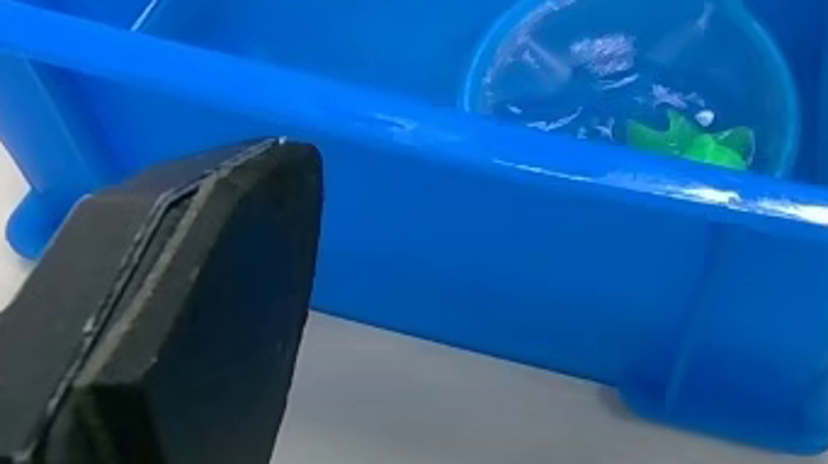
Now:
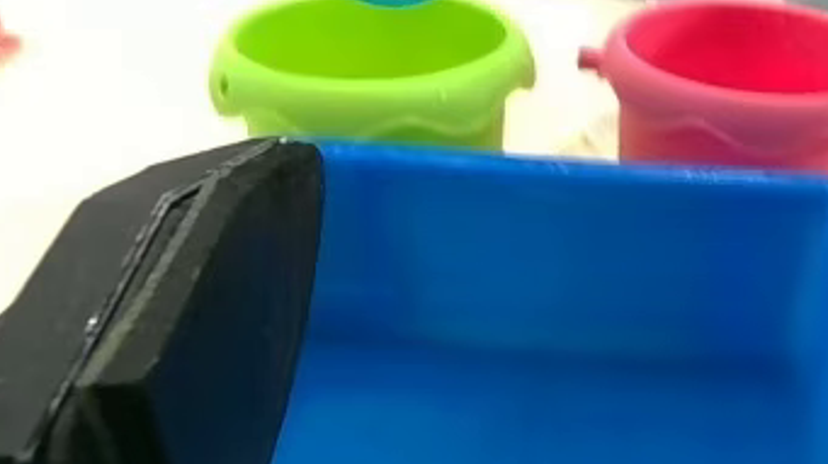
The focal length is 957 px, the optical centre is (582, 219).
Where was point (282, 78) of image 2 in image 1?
out of view
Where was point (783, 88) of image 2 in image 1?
out of view
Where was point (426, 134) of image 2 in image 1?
out of view
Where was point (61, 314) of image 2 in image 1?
on the gripper
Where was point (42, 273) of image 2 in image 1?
on the gripper
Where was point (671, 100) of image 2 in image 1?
out of view
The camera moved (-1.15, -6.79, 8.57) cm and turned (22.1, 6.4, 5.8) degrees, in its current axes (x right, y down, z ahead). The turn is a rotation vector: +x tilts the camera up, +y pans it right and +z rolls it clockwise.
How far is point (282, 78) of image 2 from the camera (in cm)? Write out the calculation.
In image 1: out of view, so can't triangulate
Depth by eye ~ 32.1 cm
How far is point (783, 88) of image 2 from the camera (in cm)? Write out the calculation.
In image 1: out of view, so can't triangulate
Depth by eye ~ 38.0 cm
